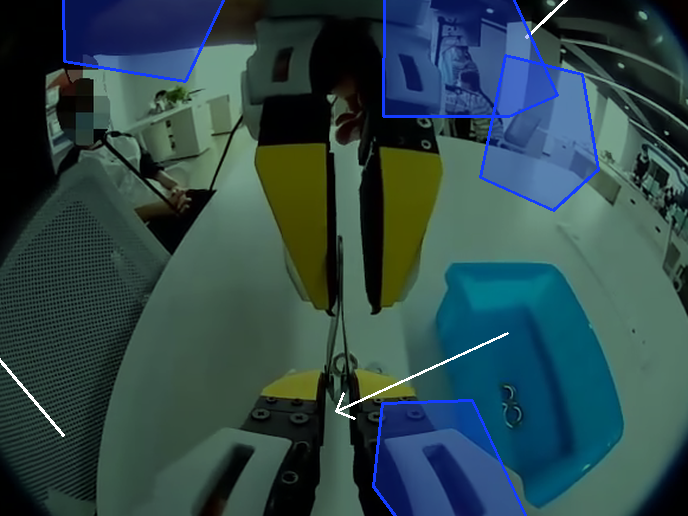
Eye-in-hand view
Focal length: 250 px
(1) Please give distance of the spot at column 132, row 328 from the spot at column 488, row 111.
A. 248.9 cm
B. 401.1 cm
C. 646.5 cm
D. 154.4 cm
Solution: A.
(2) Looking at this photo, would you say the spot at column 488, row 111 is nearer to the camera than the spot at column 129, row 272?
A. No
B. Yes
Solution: A.
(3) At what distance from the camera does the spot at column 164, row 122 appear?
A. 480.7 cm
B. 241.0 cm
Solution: B.
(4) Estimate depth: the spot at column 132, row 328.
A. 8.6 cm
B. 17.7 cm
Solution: B.
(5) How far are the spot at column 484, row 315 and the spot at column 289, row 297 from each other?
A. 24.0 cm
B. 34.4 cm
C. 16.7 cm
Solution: C.
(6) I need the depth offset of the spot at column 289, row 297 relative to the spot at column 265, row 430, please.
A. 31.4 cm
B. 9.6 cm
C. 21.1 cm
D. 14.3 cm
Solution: D.
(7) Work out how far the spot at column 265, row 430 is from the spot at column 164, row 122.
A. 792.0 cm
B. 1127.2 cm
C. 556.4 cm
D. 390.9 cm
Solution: D.
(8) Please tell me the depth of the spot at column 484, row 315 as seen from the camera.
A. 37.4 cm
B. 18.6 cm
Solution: B.
